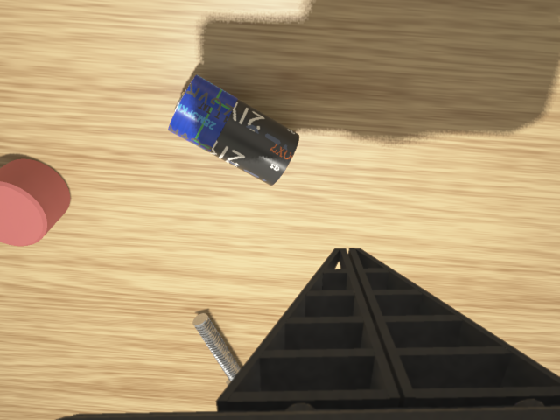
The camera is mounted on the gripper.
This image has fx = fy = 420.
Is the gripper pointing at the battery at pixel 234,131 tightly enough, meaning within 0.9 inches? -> nope
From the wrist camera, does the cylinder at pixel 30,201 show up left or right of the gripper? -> Should be left.
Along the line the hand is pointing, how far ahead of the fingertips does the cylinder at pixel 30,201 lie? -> Something like 2.7 inches.
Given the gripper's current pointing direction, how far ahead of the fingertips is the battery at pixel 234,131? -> Around 2.5 inches to go.
